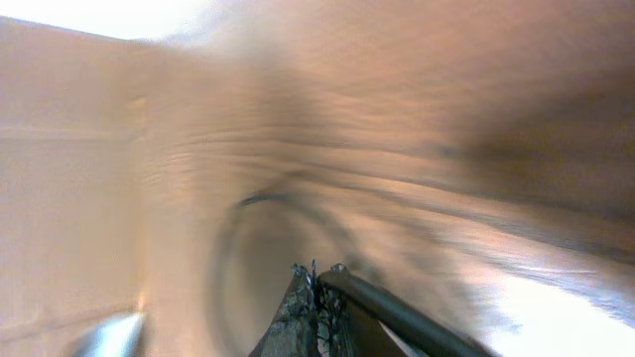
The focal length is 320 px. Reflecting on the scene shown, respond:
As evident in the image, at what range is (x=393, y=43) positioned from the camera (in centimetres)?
14.9

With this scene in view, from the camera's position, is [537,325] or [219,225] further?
[219,225]

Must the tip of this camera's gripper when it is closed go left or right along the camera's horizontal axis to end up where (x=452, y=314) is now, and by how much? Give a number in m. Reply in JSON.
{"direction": "right", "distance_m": 0.056}

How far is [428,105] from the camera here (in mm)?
136

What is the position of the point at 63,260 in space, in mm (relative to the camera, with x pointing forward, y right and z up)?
(668, -528, -175)

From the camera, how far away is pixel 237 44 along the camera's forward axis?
0.952ft

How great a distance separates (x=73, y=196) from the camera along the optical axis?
67.5 cm

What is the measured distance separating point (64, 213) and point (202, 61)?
53.8 cm

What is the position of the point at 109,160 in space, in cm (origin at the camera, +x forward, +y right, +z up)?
(71.0, -45.5, 3.8)

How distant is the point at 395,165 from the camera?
15.1cm

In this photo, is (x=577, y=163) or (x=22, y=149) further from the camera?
(x=22, y=149)

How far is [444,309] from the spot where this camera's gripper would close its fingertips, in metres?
0.069

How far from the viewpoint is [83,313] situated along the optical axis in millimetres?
690

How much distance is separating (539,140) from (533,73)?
0.072 ft

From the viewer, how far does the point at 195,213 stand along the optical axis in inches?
15.92

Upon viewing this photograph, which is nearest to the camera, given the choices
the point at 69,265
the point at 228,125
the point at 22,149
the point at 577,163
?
the point at 577,163

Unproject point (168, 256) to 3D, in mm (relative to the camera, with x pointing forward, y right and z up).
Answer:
(532, -243, -132)

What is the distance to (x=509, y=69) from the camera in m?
0.110

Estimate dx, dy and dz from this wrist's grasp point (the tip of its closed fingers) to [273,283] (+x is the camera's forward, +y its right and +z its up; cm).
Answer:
(15.3, -3.2, -4.7)

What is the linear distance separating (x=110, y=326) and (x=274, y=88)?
2.435 feet

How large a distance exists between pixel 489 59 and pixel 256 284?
0.234m

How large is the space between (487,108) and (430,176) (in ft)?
0.113

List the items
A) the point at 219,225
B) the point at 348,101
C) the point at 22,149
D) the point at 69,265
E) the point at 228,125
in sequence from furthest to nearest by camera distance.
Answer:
the point at 69,265 > the point at 22,149 > the point at 219,225 > the point at 228,125 > the point at 348,101

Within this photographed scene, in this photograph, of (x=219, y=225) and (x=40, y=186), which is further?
(x=40, y=186)

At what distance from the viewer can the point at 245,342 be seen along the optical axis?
29.2cm

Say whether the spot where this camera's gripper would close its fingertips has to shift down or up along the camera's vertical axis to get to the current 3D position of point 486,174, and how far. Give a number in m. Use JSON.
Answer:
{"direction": "up", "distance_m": 0.036}

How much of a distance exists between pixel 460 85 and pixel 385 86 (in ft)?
0.126
